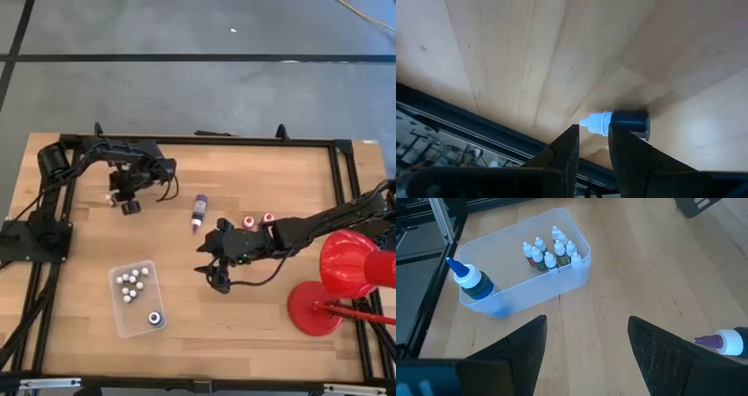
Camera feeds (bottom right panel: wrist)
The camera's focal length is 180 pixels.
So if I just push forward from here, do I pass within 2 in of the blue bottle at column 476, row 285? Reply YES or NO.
NO
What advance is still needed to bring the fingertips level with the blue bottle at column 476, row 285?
11.3 cm in the pointing direction.
